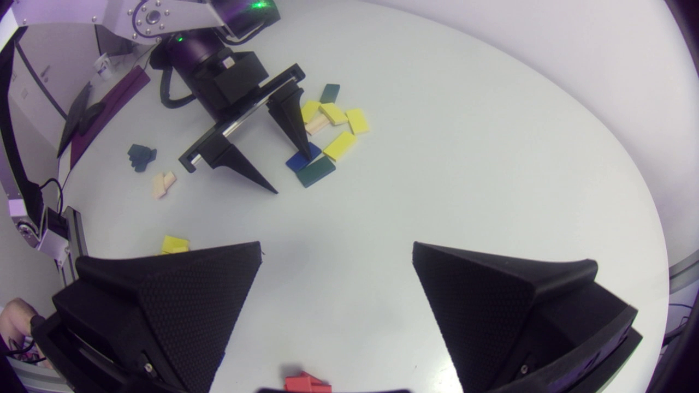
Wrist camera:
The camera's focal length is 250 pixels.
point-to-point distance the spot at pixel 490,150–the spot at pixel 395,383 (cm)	30.2
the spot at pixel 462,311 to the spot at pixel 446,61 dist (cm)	45.2
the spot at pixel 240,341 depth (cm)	20.1
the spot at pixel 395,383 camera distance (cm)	17.4
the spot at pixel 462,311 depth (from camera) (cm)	6.8
